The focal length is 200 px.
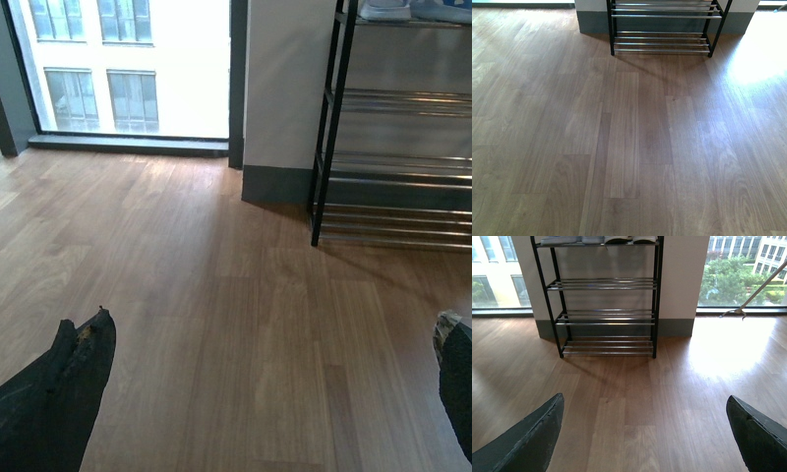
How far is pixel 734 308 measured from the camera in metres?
1.465

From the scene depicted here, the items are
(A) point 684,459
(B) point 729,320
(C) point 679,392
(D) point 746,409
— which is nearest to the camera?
(D) point 746,409

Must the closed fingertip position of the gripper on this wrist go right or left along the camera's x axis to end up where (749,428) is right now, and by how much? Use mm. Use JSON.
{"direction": "right", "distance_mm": 42}

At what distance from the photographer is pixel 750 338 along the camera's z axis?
118.5 centimetres

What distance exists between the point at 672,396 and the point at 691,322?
0.545m

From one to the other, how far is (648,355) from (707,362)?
30.8 centimetres

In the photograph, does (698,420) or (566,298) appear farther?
(566,298)

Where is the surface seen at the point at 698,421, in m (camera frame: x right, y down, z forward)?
(0.255, 0.238, 0.716)

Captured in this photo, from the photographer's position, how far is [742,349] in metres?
1.099

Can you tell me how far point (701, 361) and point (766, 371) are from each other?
30.4 cm

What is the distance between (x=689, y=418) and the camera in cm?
72.7

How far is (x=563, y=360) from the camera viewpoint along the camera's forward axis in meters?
1.047

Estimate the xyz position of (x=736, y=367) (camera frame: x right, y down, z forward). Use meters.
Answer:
(0.530, 0.056, 0.970)

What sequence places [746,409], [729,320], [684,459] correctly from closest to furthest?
1. [746,409]
2. [684,459]
3. [729,320]

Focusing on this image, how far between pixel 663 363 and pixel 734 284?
872 mm

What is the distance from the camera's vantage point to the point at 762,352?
106.9 cm

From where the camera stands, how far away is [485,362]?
1045mm

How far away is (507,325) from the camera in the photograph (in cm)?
142.2

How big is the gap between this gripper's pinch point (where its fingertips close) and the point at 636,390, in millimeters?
762

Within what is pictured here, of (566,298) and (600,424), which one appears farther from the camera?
(566,298)

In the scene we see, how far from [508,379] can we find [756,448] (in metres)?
1.066

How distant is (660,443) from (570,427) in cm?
32.5

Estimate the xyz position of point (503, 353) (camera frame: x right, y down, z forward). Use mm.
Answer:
(-723, -15, 1116)

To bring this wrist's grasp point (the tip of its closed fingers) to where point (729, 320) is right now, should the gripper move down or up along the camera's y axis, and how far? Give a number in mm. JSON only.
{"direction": "up", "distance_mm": 283}

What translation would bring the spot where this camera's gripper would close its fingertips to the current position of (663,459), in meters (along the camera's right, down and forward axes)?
(0.098, 0.299, 0.503)

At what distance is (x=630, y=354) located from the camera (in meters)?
1.079

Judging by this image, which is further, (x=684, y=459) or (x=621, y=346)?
(x=621, y=346)
